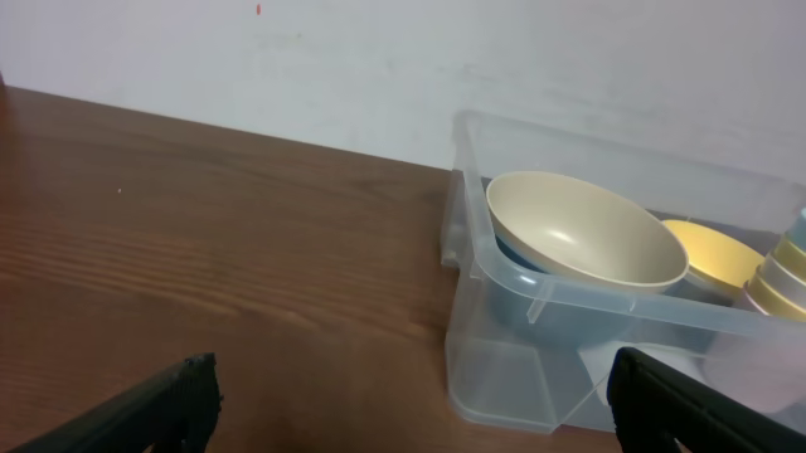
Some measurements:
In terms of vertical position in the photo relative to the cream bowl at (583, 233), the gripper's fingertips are further down.
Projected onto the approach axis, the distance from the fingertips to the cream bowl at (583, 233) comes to 28 cm.
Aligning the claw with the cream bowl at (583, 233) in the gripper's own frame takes 17 cm right and 11 cm down.
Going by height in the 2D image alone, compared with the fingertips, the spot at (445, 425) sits lower.
